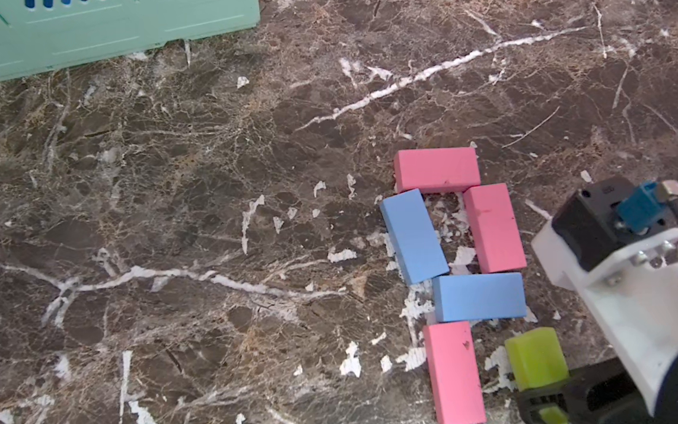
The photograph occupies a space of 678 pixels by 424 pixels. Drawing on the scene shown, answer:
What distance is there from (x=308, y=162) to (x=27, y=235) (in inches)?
7.82

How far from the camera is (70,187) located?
0.921 ft

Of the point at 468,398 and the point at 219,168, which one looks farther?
the point at 219,168

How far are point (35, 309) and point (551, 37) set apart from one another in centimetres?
44.8

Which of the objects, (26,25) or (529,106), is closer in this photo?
(26,25)

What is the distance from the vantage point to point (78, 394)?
246mm

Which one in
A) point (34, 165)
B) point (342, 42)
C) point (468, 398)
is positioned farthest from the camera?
point (342, 42)

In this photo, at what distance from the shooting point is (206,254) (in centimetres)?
27.8

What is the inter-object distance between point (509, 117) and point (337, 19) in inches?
6.38

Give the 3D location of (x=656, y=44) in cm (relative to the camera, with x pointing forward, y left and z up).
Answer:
(36.7, -28.8, 14.1)

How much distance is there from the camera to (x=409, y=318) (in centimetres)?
27.9

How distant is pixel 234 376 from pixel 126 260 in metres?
0.10

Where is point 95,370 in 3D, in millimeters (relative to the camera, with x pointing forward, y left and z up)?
(251, 156, -96)

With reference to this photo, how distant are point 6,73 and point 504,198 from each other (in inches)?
14.73

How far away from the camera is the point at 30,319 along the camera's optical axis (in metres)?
0.26

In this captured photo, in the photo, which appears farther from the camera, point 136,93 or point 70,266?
point 136,93

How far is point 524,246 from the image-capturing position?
302 millimetres

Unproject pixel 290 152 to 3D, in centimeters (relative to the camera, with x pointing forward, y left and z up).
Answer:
(30.4, 3.7, 4.2)

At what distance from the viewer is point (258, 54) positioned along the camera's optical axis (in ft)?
1.06

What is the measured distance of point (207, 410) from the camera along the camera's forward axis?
251 millimetres

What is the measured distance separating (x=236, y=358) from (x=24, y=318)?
139 millimetres

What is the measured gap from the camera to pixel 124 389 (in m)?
0.25

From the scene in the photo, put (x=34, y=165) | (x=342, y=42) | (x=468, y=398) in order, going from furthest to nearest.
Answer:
(x=342, y=42) → (x=34, y=165) → (x=468, y=398)
